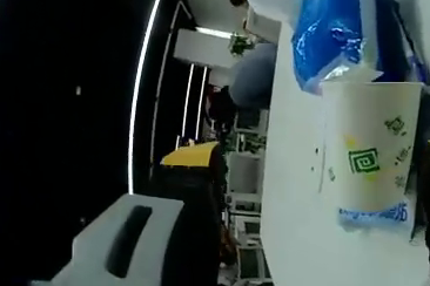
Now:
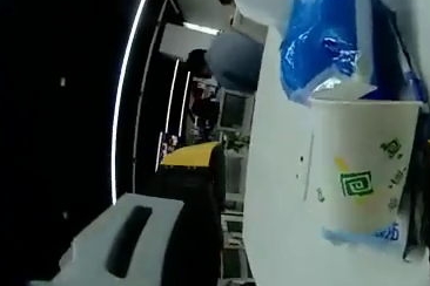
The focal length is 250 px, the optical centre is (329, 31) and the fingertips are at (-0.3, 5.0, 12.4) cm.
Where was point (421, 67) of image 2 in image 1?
[423, 52]
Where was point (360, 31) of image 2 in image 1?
[364, 20]
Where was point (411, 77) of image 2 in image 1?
[414, 62]
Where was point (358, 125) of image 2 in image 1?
[363, 104]
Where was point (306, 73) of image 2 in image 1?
[316, 62]
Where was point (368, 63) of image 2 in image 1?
[373, 50]
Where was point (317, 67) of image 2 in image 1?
[327, 56]
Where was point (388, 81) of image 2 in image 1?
[392, 66]
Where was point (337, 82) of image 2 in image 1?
[345, 69]
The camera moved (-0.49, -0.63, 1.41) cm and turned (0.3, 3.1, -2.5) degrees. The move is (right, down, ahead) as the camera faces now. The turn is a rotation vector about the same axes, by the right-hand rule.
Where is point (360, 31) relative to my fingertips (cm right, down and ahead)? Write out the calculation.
In image 1: (364, 20)
Lens distortion: small
Corrected for the turn = (364, 20) rotated by (-0.3, -3.1, 2.5) degrees = (351, 23)
Parallax in x = 351 - 360 = -9 px, too small to triangulate
Estimated depth: about 18.4 cm
Right of the camera = (x - centre x) * depth / focal length = (360 - 329) * 18.4 / 250 = 2.3 cm
Down from the camera = (y - centre y) * depth / focal length = (31 - 31) * 18.4 / 250 = 0.0 cm
Offset = (right, down, depth) - fingertips = (2.3, 0.0, 18.4) - (-0.3, 5.0, 12.4) = (2.6, -5.0, 6.0) cm
Between the fingers? no
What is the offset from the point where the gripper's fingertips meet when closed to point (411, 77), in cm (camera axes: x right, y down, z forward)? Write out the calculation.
In image 1: (414, 62)
Lens distortion: small
Corrected for the turn = (414, 62) rotated by (-0.3, -3.1, 2.5) degrees = (398, 66)
Parallax in x = 398 - 411 = -13 px
Pixels from centre = 398 - 329 = 69 px
Depth = (focal length * move right - pixels from centre * move ahead) / parallax = (250 * (-0.49) - 69 * 1.41) / (-13) = (-122.5 - 97.29) / (-13) = -219.79 / (-13) = 16.9 cm
Right of the camera: about 5.8 cm
Down from the camera: about 3.3 cm
Offset = (right, down, depth) - fingertips = (5.8, 3.3, 16.9) - (-0.3, 5.0, 12.4) = (6.1, -1.7, 4.5) cm
Between the fingers? no
